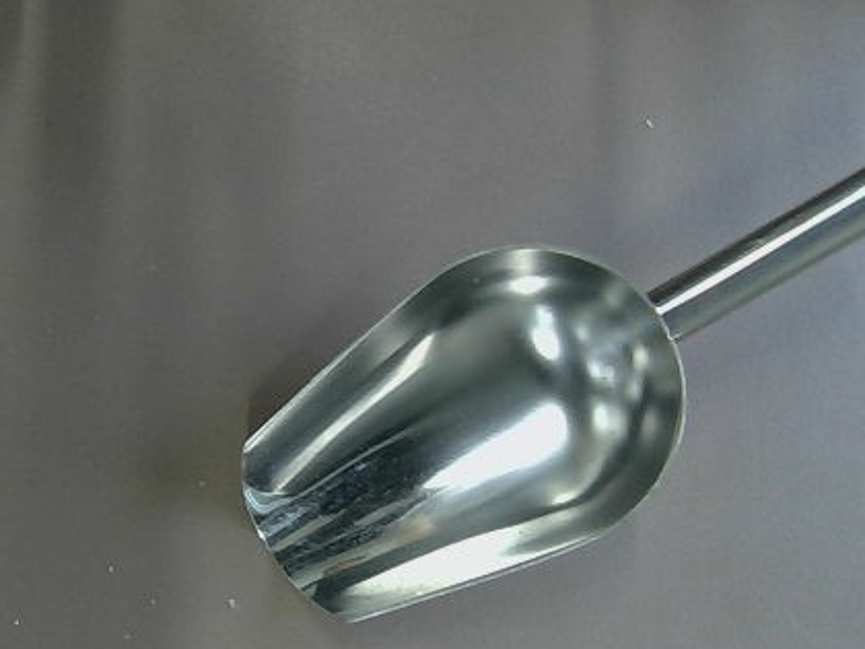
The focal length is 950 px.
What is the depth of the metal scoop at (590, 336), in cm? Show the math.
True span: about 7.8 cm
Edges: (524, 248), (674, 447)
Span in the image = sqrt((674 - 524)^2 + (447 - 248)^2) = 249 px
Depth = focal length * true span / span in the image = 950 * 7.8 / 249 = 29.8 cm
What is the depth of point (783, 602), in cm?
34.0
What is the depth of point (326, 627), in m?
0.336
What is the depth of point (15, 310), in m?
0.333
